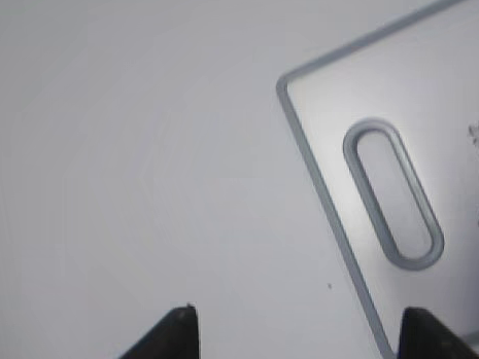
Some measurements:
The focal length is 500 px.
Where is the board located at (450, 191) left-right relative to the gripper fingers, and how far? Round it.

Right: 10 centimetres

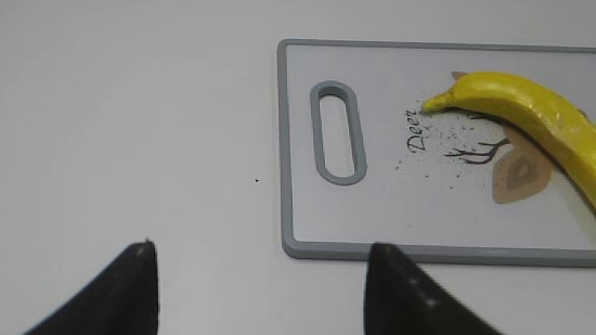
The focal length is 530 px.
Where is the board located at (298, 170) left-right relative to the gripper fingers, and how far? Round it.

Right: 3 centimetres

